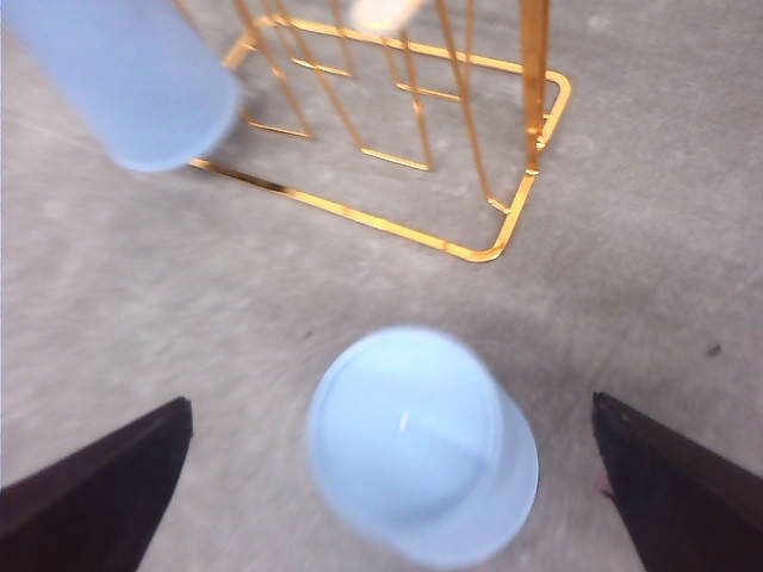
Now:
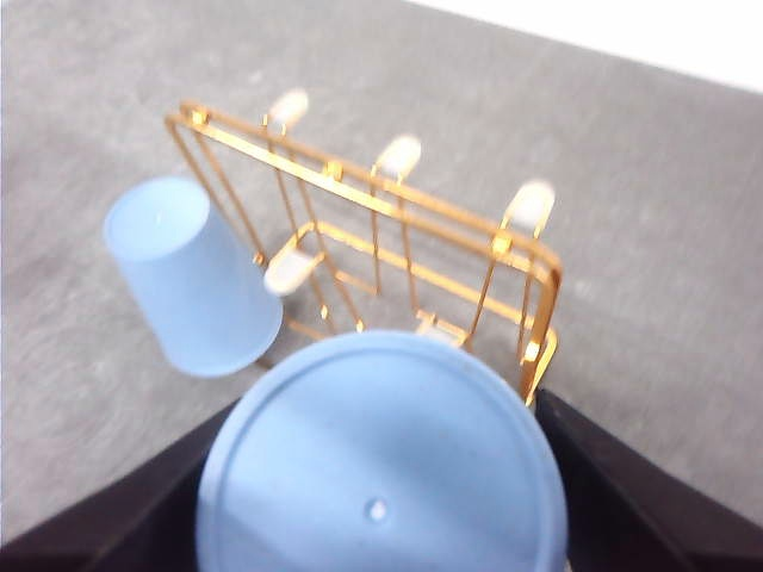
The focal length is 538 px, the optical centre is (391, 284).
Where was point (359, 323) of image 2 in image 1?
[332, 107]
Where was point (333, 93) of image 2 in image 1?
out of view
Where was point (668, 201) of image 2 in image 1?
out of view
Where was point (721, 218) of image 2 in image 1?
out of view
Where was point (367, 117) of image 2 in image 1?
out of view
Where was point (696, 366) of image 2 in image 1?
[746, 81]
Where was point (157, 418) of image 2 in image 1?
[122, 247]
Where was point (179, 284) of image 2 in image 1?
[75, 25]
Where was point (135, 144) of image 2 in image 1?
out of view
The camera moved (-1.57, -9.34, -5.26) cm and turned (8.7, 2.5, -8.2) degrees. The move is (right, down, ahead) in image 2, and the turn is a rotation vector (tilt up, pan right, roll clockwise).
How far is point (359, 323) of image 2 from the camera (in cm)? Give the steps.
Match in image 1: (332, 107)
Lens distortion: small
Without the rotation = (332, 107) rotated by (-8.7, -2.5, 8.2) degrees = (330, 185)
Parallax in y = 185 - 323 = -138 px
Pixels from centre = 185 - 284 = -99 px
Depth = (focal length * move down - pixels from centre * move ahead) / parallax = (538 * (-9.34) - (-99) * (-5.26)) / (-138) = (-5024.92 - 520.74) / (-138) = -5545.66 / (-138) = 40.2 cm
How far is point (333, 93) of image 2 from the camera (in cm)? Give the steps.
Match in image 1: out of view, so can't triangulate
Depth by eye: about 56.7 cm
